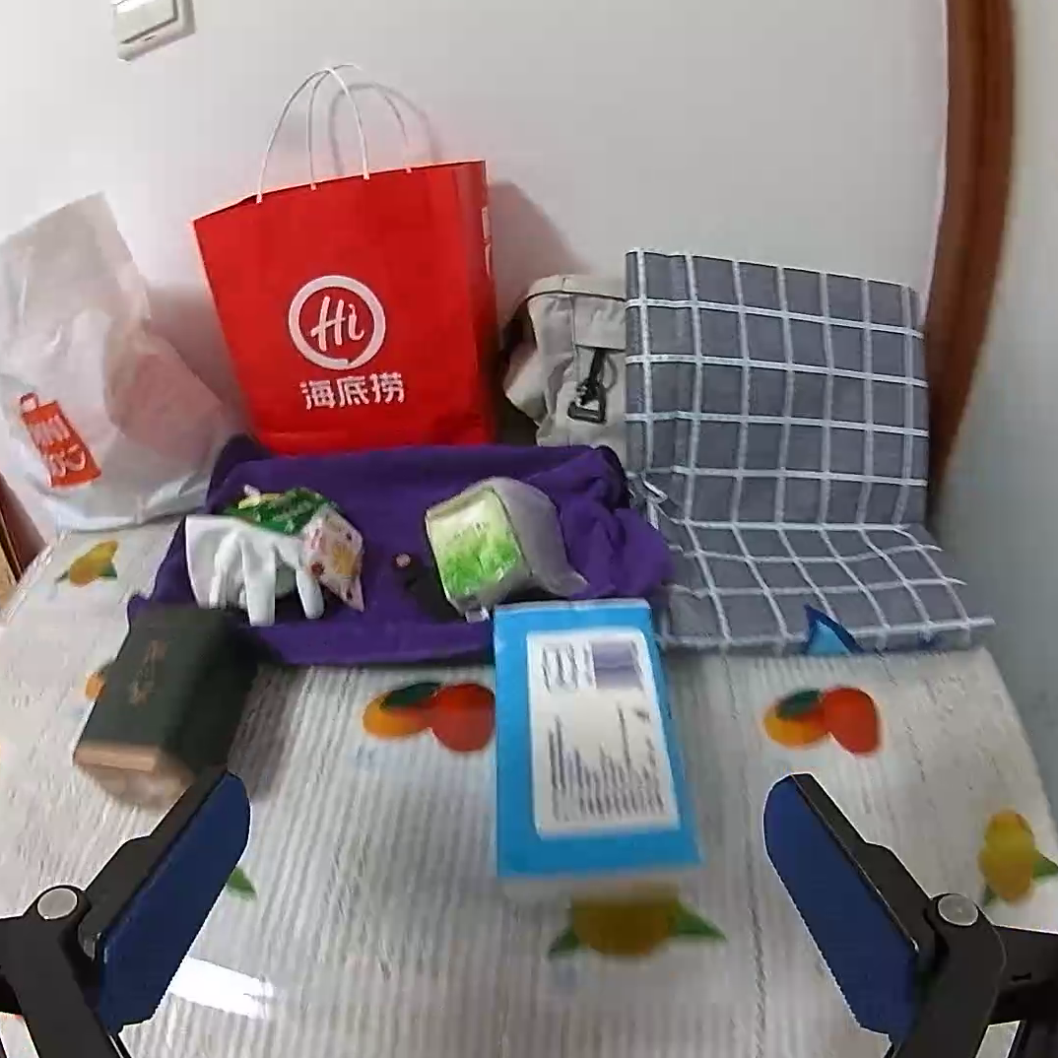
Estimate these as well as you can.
the red paper bag at <356, 293> depth (from camera)	432 mm
true width of the blue tissue pack at <591, 786>	87 mm
the red paper bag at <356, 293> ↔ the white plastic bag at <120, 435> distance	238 mm
